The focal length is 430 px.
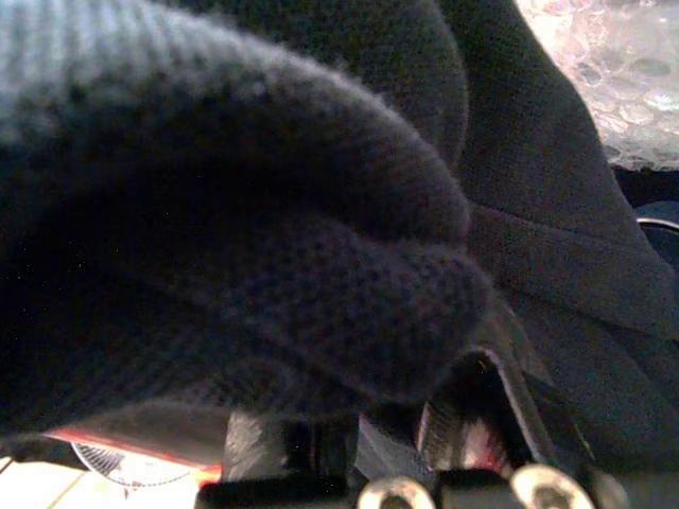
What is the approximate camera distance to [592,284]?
105mm

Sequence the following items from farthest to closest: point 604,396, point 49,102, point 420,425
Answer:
point 604,396
point 420,425
point 49,102

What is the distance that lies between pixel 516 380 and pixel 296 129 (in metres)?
0.045

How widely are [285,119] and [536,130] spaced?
0.056 m

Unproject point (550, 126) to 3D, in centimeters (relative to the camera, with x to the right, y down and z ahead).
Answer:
(4.3, -2.5, 8.7)

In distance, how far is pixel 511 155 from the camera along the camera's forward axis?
8.6 cm

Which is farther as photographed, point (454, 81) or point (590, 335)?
point (590, 335)

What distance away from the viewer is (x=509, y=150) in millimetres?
86

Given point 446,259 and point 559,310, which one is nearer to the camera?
point 446,259

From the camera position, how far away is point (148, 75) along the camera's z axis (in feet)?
0.163

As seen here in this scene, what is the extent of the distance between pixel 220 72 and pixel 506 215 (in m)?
0.068

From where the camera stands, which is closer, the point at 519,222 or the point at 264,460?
the point at 264,460

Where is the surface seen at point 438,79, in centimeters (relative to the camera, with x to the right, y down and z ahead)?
(1.4, -2.4, 6.1)

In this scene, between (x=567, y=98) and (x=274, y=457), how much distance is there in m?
0.086

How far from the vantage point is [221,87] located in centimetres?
5.2

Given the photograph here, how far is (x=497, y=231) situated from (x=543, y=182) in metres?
0.014

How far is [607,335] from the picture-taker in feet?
0.359

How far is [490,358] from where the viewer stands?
6.1 centimetres

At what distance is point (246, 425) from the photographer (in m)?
0.061

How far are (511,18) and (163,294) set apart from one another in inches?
2.89

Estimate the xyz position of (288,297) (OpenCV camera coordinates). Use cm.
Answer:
(-0.6, 0.5, 4.9)

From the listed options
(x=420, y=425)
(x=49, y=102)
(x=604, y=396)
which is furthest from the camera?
(x=604, y=396)

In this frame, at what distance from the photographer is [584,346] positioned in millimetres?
106
